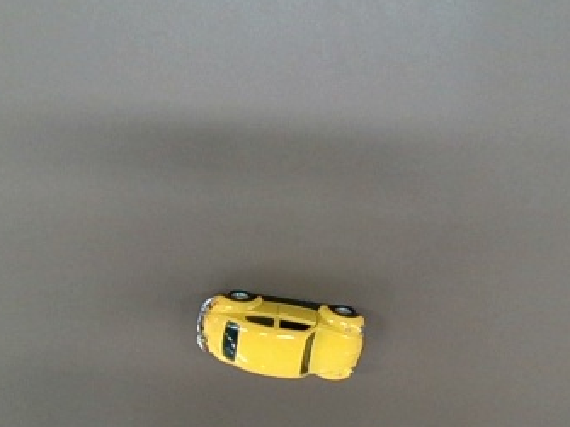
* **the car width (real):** 0.05 metres
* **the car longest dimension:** 0.11 metres
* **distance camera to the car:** 0.41 metres
